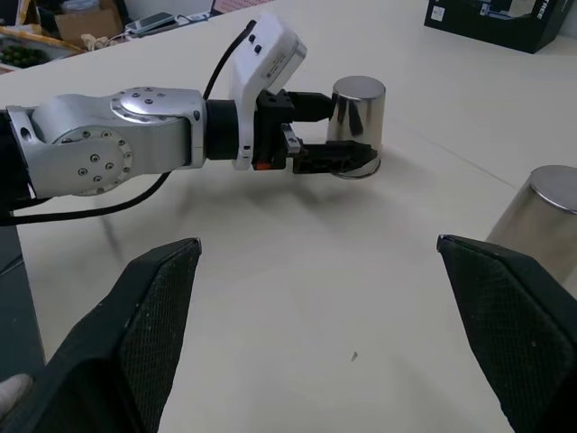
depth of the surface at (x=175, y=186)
336 mm
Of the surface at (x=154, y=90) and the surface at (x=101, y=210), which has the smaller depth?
the surface at (x=154, y=90)
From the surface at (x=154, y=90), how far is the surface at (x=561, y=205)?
270 mm
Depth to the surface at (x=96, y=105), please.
235 mm
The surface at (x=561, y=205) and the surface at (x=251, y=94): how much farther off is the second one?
58 mm
